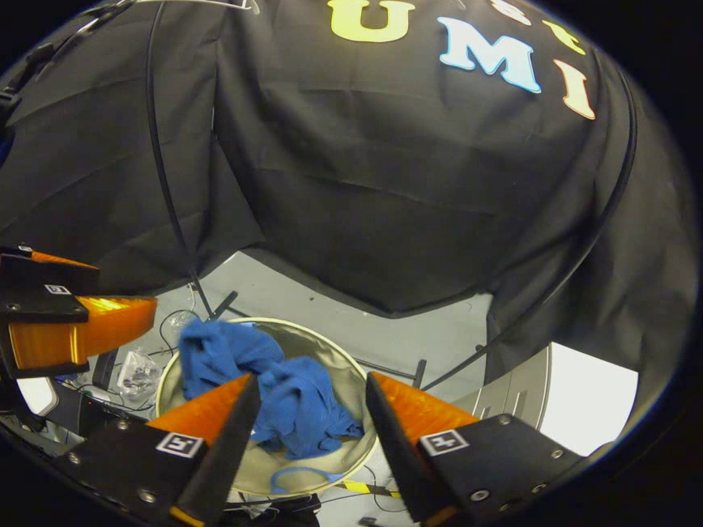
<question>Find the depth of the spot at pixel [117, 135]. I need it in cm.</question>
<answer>Approx. 50 centimetres</answer>
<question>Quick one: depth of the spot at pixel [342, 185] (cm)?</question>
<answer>Approx. 85 centimetres</answer>
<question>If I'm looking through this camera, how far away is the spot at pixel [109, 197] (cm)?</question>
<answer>Approx. 57 centimetres</answer>
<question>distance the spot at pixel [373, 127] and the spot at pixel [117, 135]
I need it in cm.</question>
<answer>Approx. 90 centimetres</answer>
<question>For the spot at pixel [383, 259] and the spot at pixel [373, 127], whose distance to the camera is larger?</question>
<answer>The spot at pixel [383, 259]</answer>
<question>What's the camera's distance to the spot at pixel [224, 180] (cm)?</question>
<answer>Approx. 94 centimetres</answer>
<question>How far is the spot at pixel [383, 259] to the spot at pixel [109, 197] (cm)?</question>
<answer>Approx. 106 centimetres</answer>
